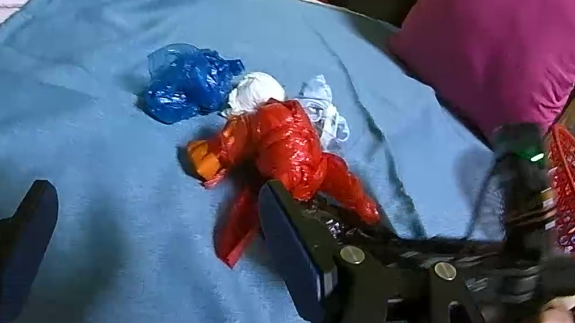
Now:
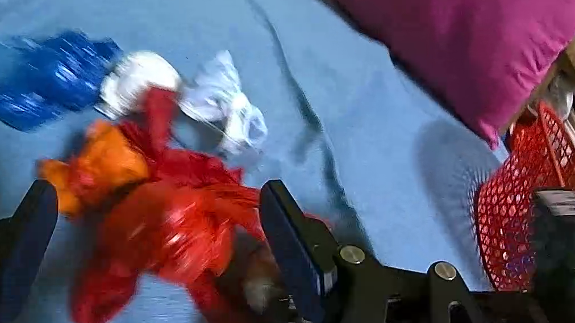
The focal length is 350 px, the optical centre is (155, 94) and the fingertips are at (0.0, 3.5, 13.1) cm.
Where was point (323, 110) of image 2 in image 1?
[385, 127]
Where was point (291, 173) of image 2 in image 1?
[363, 169]
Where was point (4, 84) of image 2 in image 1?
[157, 82]
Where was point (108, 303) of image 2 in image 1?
[244, 245]
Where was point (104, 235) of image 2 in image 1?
[238, 198]
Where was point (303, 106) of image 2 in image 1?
[370, 123]
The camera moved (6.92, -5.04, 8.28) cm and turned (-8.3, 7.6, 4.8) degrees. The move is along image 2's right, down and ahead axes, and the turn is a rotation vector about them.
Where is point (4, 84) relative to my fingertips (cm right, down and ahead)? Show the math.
Same point in image 1: (157, 82)
Lens distortion: too large to triangulate
Depth by eye ≈ 23.5 cm
Right of the camera ≈ -10.9 cm
Down from the camera ≈ -0.8 cm
From the fingertips = (right, down, depth) − fingertips = (-10.9, -0.8, 23.5) − (0.0, 3.5, 13.1) = (-10.9, -4.3, 10.4) cm
Is that point where the fingertips would close? no
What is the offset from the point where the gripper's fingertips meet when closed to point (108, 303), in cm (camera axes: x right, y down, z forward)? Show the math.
Same point in image 1: (244, 245)
Lens distortion: too large to triangulate
Depth by eye ≈ 17.5 cm
Right of the camera ≈ -2.7 cm
Down from the camera ≈ 12.1 cm
From the fingertips = (right, down, depth) − fingertips = (-2.7, 12.1, 17.5) − (0.0, 3.5, 13.1) = (-2.7, 8.6, 4.4) cm
Is that point where the fingertips would close? no
